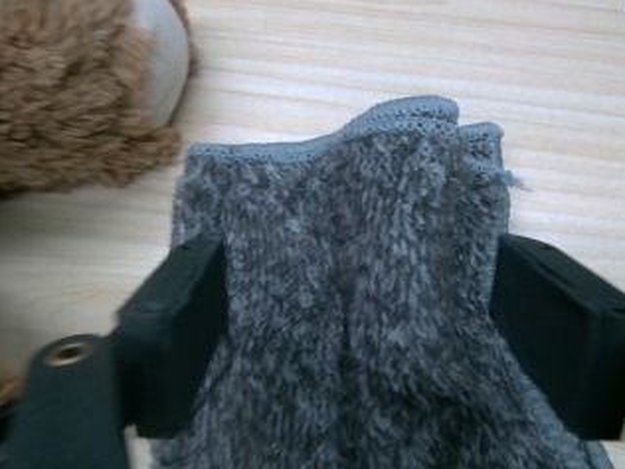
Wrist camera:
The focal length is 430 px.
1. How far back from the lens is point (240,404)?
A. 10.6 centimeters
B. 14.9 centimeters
A.
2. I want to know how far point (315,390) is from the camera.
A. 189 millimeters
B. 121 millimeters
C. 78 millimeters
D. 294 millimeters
B.
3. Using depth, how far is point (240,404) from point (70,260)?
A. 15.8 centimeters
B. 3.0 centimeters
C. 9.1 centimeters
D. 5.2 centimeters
C.
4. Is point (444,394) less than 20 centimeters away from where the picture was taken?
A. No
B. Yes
B.
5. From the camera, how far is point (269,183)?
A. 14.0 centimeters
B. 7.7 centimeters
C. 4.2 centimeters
A.
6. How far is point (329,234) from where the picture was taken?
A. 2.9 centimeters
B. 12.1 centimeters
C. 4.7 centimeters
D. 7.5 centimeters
B.
